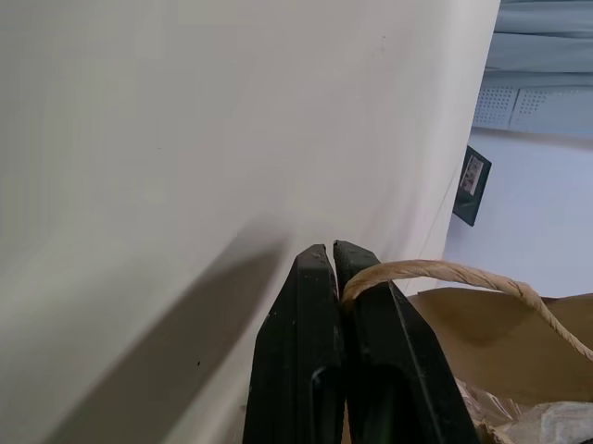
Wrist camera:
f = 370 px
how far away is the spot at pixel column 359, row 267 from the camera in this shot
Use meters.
0.076 m
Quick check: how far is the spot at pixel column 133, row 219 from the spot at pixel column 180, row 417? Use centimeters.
5.6 cm
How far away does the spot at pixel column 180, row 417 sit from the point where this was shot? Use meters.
0.092 m
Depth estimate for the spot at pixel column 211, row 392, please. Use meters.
0.101 m
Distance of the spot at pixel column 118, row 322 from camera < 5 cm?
No
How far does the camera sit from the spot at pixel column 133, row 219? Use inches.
2.7 in
